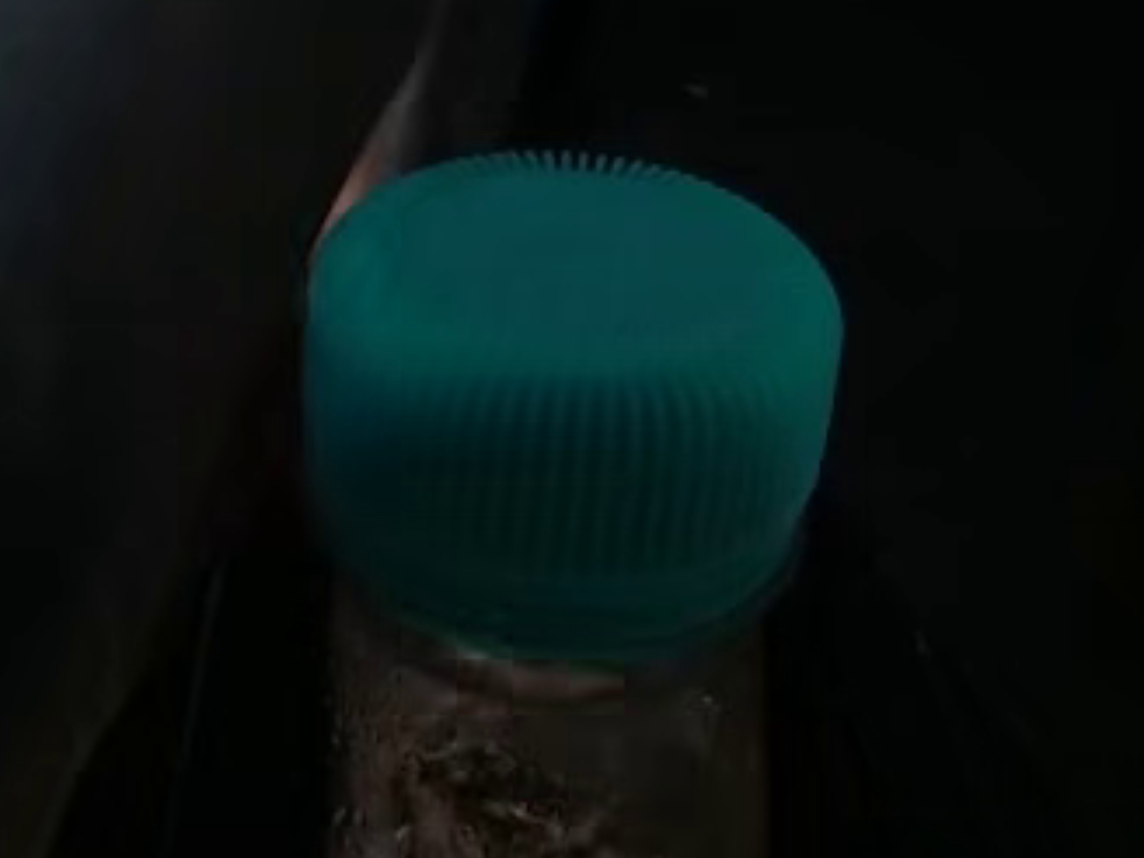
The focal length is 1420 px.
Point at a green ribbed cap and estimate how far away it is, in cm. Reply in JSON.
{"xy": [566, 388], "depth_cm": 6.8}
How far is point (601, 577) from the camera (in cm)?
7.1
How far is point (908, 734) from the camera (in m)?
0.072
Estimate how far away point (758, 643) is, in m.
0.078
